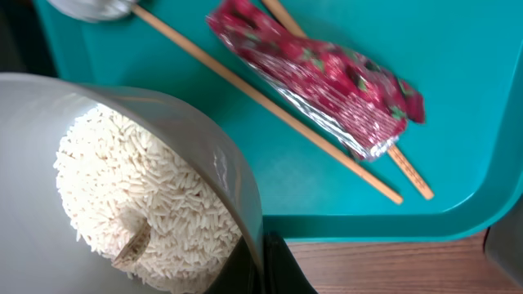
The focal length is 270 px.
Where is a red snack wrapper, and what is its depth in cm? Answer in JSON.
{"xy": [347, 93], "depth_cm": 15.0}
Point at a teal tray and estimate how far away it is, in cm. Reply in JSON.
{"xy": [445, 42], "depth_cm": 15.8}
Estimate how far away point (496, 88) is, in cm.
16.6
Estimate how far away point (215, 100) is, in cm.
18.3
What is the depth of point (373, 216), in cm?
20.8
